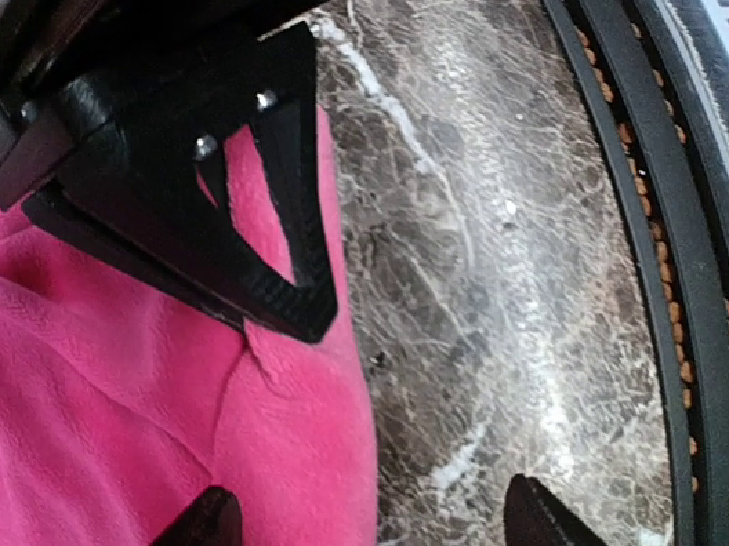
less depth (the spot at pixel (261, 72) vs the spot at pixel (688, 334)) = The spot at pixel (261, 72).
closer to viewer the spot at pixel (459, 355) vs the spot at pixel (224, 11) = The spot at pixel (224, 11).
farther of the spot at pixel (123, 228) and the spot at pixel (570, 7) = The spot at pixel (570, 7).
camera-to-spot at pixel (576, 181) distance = 6.1 inches.
